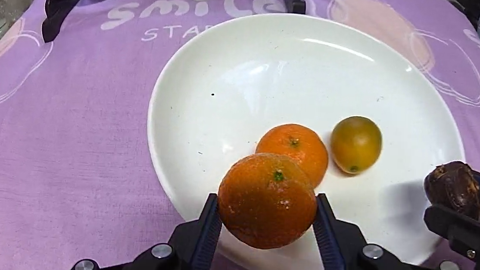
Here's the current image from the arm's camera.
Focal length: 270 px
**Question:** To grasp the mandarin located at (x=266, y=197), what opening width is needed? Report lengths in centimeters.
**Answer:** 4.0

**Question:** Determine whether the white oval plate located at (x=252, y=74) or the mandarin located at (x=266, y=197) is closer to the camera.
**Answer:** mandarin

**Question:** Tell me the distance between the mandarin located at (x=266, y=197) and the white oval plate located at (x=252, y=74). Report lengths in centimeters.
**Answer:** 15.8

